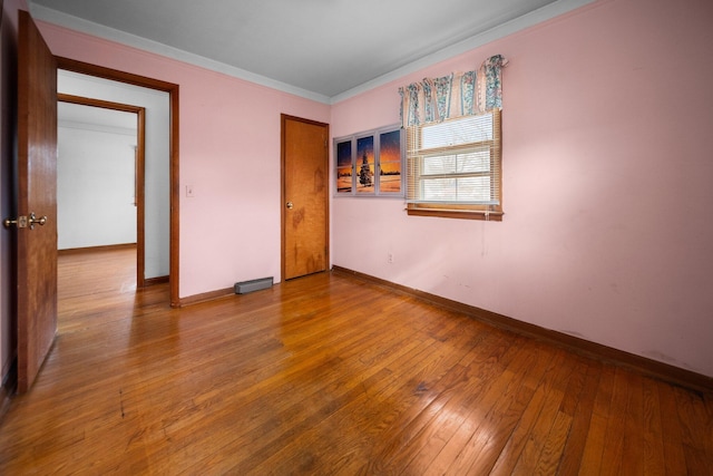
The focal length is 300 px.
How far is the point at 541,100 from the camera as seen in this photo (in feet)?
8.04

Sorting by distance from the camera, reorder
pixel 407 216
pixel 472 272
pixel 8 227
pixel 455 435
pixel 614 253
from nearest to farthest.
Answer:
pixel 455 435
pixel 8 227
pixel 614 253
pixel 472 272
pixel 407 216

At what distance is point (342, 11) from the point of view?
8.00 ft

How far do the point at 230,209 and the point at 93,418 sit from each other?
2.40 metres

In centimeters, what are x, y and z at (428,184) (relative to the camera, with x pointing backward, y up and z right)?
(-334, 60, 81)

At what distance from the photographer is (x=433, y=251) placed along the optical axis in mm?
3330

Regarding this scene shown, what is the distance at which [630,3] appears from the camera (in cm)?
204

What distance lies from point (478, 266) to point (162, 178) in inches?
168

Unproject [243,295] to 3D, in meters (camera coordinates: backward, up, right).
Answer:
(-3.57, -0.69, -1.36)

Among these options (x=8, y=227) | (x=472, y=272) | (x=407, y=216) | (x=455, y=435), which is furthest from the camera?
(x=407, y=216)

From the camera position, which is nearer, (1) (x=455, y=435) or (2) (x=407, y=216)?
(1) (x=455, y=435)

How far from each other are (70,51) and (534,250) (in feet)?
14.2

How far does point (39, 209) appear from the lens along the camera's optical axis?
6.42ft

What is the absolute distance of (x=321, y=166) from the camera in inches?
177

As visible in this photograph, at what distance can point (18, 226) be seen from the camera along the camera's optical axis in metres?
1.70

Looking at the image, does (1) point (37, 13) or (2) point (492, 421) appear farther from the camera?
(1) point (37, 13)

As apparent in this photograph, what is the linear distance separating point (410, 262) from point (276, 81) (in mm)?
2873

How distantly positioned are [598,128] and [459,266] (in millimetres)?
1593

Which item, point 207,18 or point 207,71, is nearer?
point 207,18

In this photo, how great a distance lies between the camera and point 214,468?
4.21 ft

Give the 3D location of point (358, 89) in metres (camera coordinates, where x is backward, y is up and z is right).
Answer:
(-4.07, 2.02, 0.02)

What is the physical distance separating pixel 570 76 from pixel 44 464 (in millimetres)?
3873

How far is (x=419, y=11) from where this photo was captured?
96.3 inches
